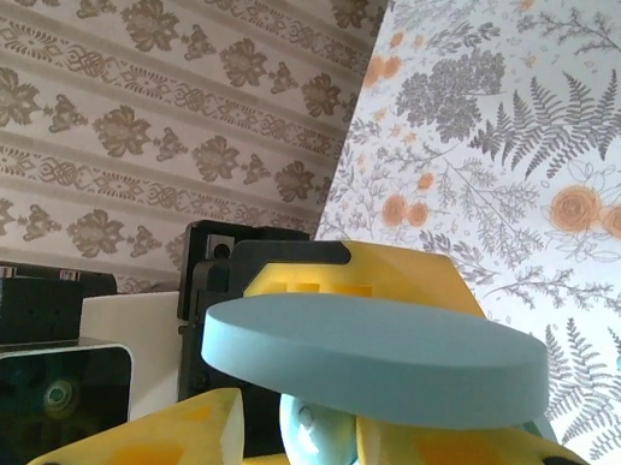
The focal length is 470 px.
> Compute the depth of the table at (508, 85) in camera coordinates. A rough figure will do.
About 48 cm
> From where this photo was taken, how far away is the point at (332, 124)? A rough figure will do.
About 77 cm
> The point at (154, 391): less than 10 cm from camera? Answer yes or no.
No
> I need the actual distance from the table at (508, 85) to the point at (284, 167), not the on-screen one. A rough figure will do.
About 36 cm
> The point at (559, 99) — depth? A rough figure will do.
About 43 cm
